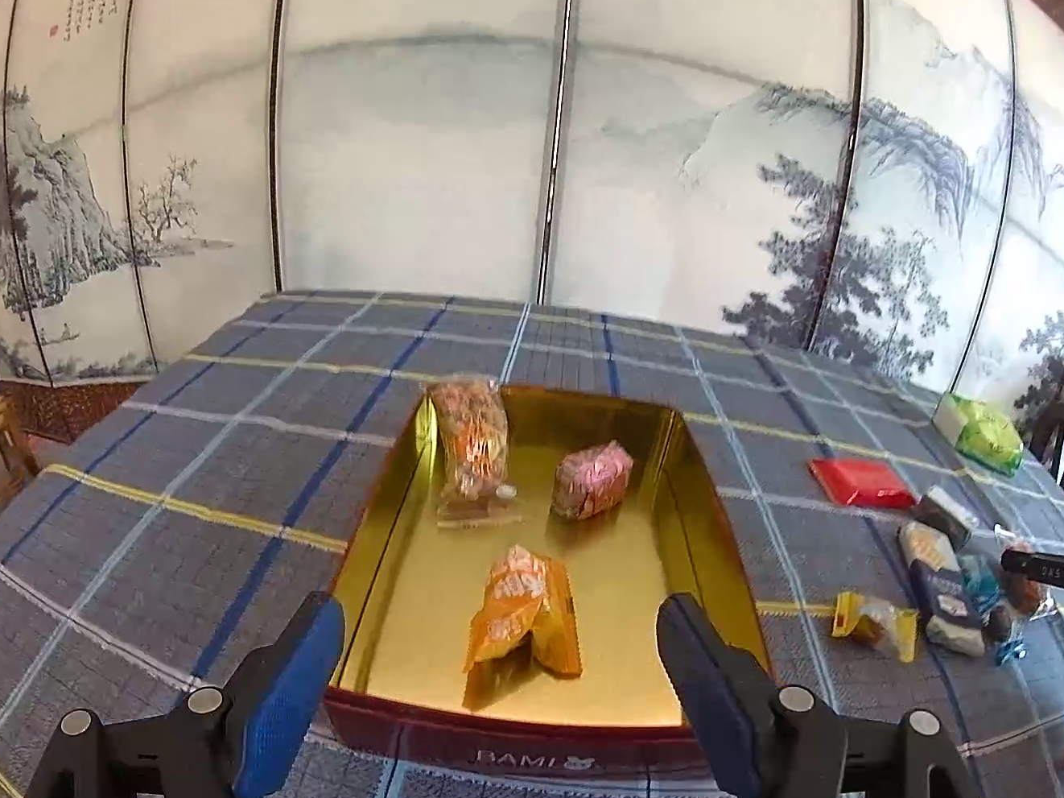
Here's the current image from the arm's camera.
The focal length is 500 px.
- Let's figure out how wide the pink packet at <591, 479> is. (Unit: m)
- about 0.053m
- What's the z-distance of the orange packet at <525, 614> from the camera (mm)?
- about 202mm
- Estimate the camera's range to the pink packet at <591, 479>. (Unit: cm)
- about 28.9cm
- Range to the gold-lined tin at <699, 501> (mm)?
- about 277mm
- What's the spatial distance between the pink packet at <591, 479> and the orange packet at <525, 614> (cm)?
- about 11.1cm
